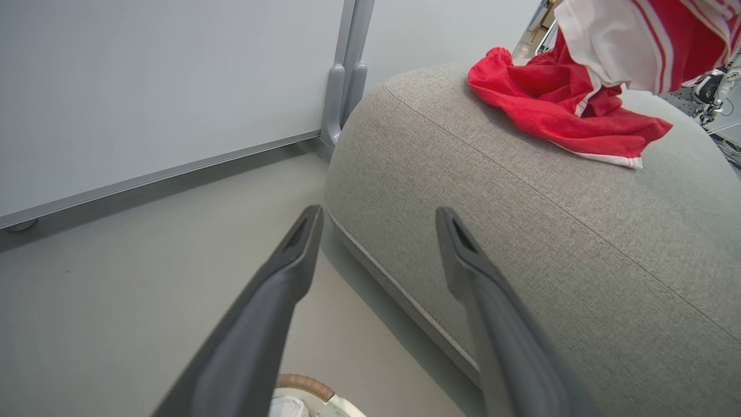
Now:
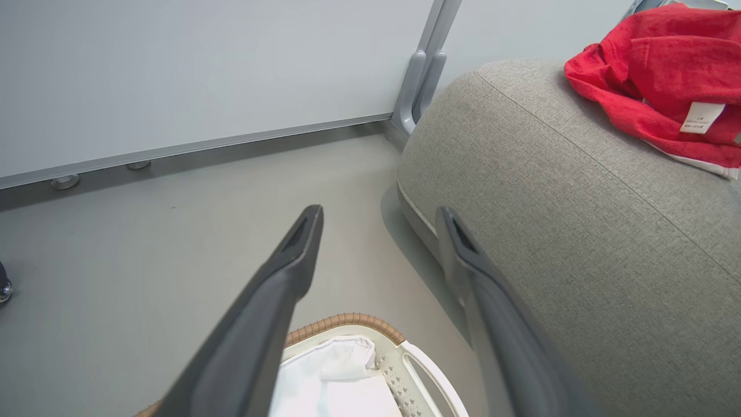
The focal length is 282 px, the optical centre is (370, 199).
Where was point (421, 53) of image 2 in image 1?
[339, 67]
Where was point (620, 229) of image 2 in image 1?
[537, 237]
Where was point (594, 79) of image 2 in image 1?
[496, 84]
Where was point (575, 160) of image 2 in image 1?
[485, 171]
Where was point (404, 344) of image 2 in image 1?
[333, 399]
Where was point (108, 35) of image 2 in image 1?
out of view
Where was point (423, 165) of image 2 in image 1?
[346, 187]
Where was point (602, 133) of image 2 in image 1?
[509, 139]
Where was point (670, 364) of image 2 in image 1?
[606, 368]
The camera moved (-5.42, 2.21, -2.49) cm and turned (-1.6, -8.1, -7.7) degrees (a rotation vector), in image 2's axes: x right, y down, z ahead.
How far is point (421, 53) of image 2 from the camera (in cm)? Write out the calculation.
Same point in image 1: (339, 67)
Lens distortion: small
Without the rotation = (339, 67) rotated by (1.6, 8.1, 7.7) degrees = (397, 57)
Parallax in x = 397 − 421 = -24 px
Pixels from centre = 397 − 370 = 27 px
Depth = (focal length × move right − pixels from centre × move ahead) / parallax = (282 × (-5.42) − 27 × (-2.49)) / (-24) = (-1528.44 − (-67.23)) / (-24) = -1461.21 / (-24) = 60.9 cm
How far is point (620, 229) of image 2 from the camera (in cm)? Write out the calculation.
Same point in image 1: (537, 237)
Lens distortion: too large to triangulate
Depth by eye ≈ 25.5 cm
